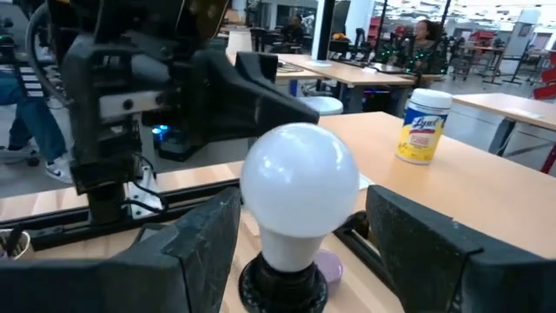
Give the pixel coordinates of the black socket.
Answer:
(282, 283)

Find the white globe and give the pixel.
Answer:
[299, 187]

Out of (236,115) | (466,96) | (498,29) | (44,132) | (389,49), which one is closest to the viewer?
(236,115)

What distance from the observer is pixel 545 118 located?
62.12 inches

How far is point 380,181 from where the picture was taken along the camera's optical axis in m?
0.73

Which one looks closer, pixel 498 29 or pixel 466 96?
pixel 466 96

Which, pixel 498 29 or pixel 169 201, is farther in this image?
pixel 498 29

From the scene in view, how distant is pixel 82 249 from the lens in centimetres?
43.8

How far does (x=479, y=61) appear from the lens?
4.84 metres

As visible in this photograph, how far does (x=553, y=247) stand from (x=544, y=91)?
5.58 metres

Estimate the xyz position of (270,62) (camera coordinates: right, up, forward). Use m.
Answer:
(-0.005, 0.085, 0.261)

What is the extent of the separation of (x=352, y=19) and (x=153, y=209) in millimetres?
4063

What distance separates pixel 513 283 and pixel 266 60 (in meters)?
0.24

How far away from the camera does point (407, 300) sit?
8.1 cm

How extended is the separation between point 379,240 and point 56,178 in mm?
2422

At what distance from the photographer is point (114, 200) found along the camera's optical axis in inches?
18.27

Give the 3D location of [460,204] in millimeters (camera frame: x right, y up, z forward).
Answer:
(427, -119, 649)

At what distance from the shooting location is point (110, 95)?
13.6 cm

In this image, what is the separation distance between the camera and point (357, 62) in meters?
3.34
